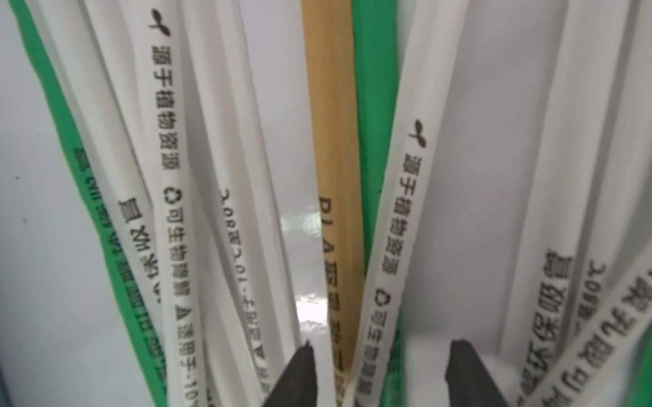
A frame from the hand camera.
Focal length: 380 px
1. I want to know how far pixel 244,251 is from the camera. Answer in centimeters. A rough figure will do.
about 11 cm
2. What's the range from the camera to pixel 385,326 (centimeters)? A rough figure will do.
about 10 cm
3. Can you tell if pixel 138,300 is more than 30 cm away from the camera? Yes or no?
no
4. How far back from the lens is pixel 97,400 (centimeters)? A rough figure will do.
about 14 cm
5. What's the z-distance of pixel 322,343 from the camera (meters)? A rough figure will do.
about 0.11 m
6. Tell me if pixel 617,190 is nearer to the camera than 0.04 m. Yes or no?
no
